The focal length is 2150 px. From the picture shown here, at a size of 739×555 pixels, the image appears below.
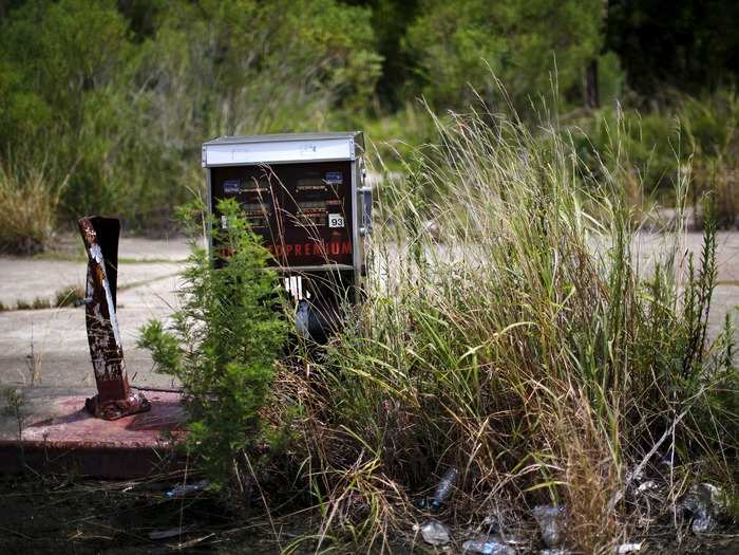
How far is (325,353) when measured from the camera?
10672mm

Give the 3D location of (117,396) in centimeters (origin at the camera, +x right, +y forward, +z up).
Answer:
(-128, 1091, -61)

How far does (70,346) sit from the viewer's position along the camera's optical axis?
1506 cm

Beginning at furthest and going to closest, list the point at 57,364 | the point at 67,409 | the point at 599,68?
the point at 599,68 > the point at 57,364 > the point at 67,409

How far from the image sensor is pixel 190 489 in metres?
9.80

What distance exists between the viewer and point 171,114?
91.2 feet

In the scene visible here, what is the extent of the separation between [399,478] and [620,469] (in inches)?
59.5

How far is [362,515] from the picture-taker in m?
9.02

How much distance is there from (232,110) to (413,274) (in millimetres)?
19125

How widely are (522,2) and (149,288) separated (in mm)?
15716

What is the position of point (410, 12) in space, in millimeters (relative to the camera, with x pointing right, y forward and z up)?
(1165, 61594, 7593)

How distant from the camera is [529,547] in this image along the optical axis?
8.34 metres

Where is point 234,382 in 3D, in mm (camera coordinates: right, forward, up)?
(-540, 8617, -419)

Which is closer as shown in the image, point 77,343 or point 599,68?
point 77,343

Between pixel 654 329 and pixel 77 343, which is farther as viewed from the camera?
pixel 77 343

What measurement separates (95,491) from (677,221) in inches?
117

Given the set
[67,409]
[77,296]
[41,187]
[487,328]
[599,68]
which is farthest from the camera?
[599,68]

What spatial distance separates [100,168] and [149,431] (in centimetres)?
1483

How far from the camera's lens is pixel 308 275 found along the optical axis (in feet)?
35.6

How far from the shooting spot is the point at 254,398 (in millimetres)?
8703

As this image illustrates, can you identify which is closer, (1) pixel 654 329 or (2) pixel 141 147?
(1) pixel 654 329

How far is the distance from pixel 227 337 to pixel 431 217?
2.41 metres

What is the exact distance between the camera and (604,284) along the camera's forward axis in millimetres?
9516
